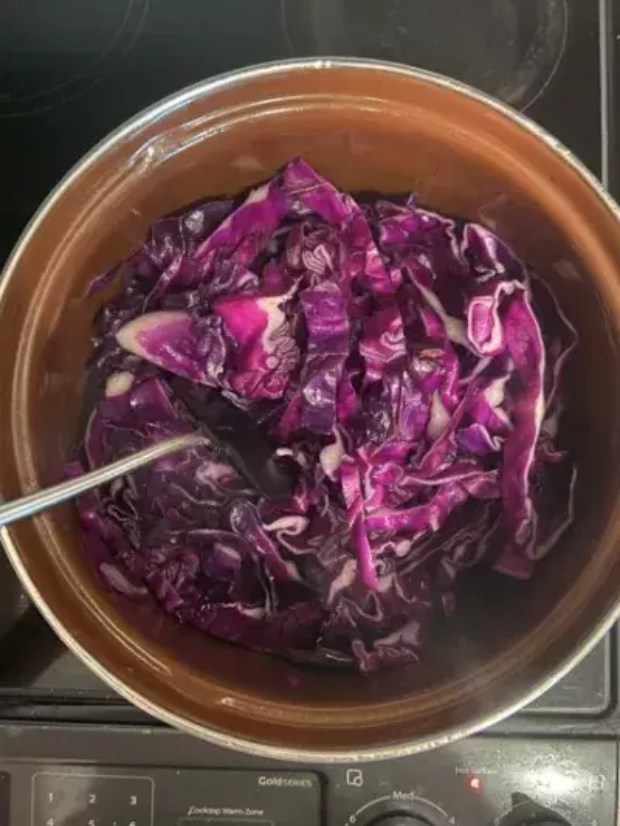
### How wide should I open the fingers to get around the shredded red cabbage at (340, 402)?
20 centimeters

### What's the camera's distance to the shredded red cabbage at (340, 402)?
69 centimeters

